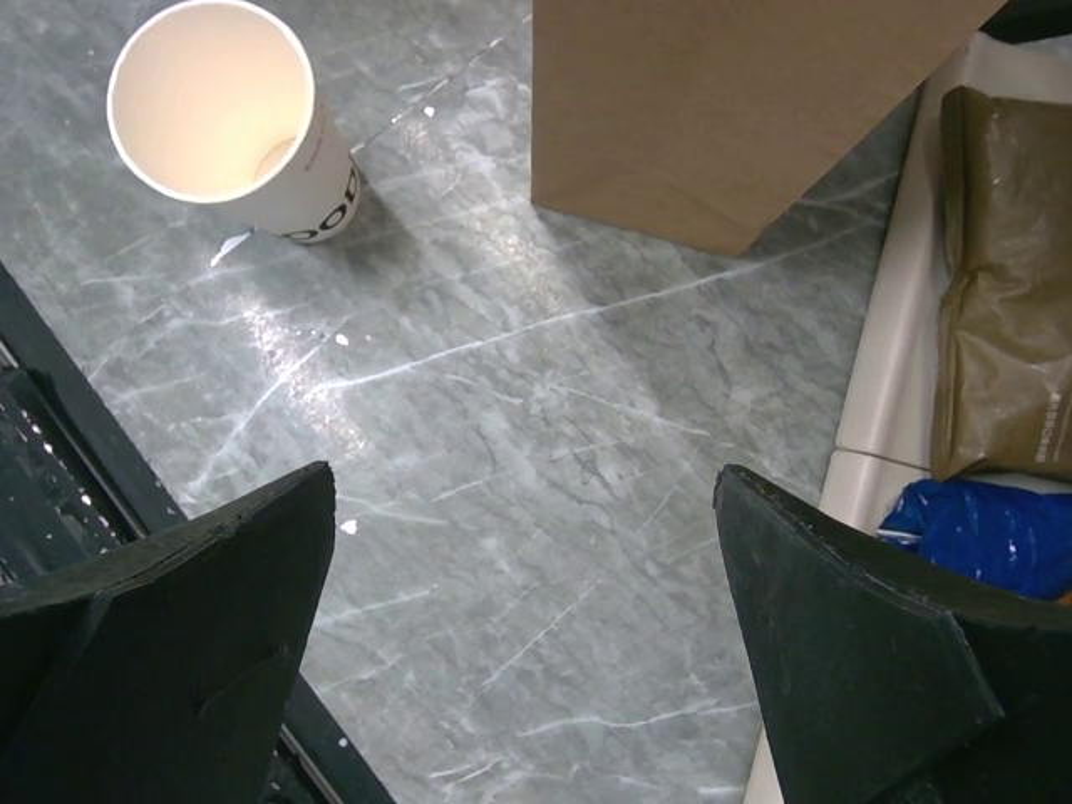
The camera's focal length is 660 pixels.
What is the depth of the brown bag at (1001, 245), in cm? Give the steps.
Physical size ≈ 17.8 cm
Endpoints: (1001, 99), (1001, 469)
Apparent size = 469 - 99 = 370 px
Distance = focal length × physical size / apparent size = 660 × 17.8 / 370 = 31.8 cm
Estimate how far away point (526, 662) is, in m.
0.367
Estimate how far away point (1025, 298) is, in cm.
30.8
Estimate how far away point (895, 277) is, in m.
0.348
